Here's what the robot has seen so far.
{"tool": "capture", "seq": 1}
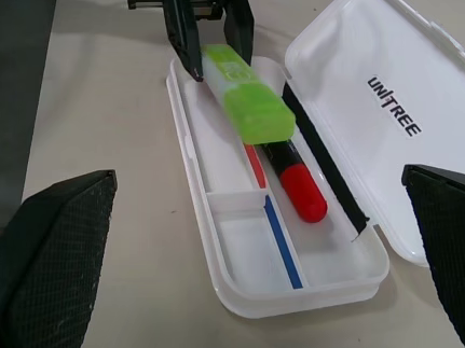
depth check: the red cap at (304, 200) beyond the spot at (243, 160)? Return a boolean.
False
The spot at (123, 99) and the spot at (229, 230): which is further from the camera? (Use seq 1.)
The spot at (123, 99).
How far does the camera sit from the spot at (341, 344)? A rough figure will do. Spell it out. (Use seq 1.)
Twenty centimetres.
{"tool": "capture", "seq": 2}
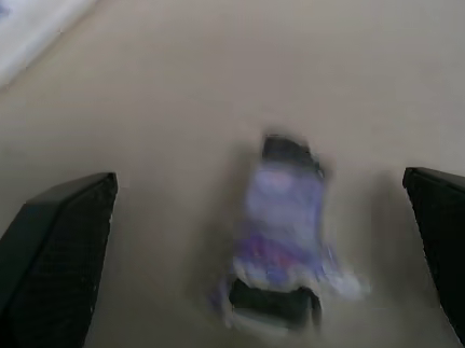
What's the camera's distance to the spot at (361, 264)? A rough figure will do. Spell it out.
Ten centimetres.
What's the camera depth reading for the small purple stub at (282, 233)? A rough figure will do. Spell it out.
Ten centimetres.
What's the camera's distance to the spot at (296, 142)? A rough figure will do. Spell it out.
Twelve centimetres.
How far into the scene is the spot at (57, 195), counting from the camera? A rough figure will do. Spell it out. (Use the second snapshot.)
Eight centimetres.
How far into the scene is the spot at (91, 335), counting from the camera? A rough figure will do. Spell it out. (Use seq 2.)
Nine centimetres.
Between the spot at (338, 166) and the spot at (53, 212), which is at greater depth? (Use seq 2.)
The spot at (338, 166).
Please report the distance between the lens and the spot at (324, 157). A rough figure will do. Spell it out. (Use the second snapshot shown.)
Twelve centimetres.
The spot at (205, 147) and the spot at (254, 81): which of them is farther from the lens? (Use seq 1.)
The spot at (205, 147).
